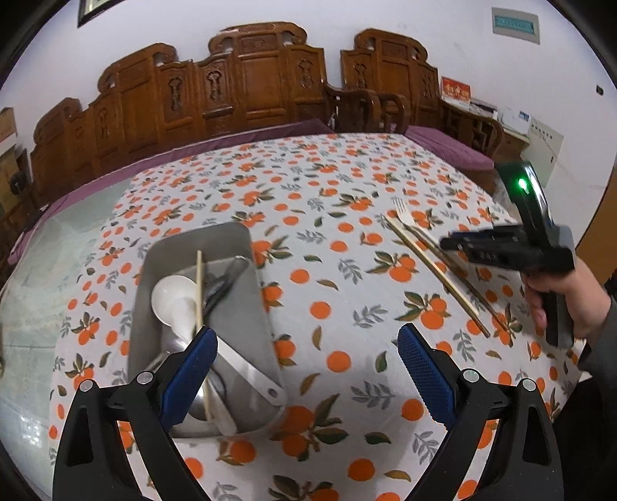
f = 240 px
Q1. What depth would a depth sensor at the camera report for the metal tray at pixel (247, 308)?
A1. The metal tray at pixel (247, 308) sits about 23.5 cm away.

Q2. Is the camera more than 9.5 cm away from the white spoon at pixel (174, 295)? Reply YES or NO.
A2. YES

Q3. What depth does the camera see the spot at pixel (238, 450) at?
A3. It's about 14.0 cm away.

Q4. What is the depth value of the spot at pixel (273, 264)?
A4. It's about 27.8 cm away.

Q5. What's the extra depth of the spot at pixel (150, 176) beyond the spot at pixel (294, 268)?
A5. Around 22.7 cm, I think.

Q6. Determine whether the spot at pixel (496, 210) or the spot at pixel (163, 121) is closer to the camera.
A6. The spot at pixel (496, 210) is closest.

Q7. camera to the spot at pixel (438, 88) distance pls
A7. 109.6 cm from the camera.

